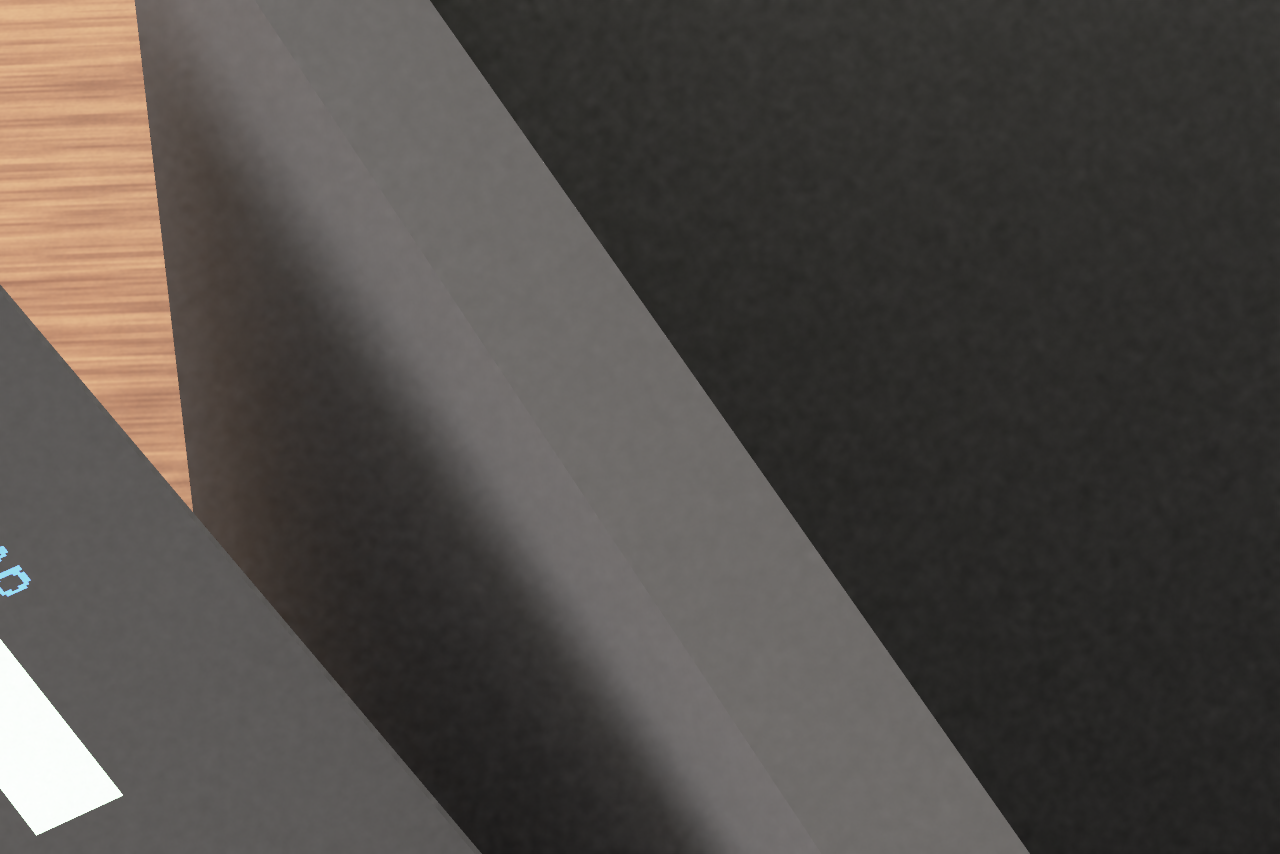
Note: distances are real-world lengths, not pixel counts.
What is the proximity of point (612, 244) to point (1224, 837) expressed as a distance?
0.146 metres

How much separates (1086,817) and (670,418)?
0.215 meters

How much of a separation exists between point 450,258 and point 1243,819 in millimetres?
229

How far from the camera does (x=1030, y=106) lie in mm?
564

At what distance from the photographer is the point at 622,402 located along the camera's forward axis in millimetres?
441

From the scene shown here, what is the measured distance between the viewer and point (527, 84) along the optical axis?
532 mm

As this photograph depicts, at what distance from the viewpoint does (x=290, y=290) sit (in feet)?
1.644

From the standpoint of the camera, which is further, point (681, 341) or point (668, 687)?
point (681, 341)

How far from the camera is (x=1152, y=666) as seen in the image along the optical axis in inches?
24.83

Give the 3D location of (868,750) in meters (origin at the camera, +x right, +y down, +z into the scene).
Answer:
(0.017, 0.024, 0.411)

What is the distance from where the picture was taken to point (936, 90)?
1.827 feet

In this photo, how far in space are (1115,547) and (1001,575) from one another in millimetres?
15

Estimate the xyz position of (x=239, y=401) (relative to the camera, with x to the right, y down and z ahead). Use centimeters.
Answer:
(-3.9, -0.2, 53.4)

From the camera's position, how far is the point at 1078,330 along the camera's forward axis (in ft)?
1.932

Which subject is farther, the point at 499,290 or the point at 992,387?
the point at 992,387

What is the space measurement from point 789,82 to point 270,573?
7.2 centimetres

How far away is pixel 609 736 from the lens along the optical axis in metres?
0.447

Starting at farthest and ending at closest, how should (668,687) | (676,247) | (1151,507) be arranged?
(1151,507), (676,247), (668,687)

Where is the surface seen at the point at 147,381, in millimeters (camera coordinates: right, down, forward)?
(-70, -6, 773)

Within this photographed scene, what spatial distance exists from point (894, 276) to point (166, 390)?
8.70 inches

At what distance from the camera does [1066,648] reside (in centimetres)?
62.2

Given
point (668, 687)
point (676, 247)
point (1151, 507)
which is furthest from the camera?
point (1151, 507)
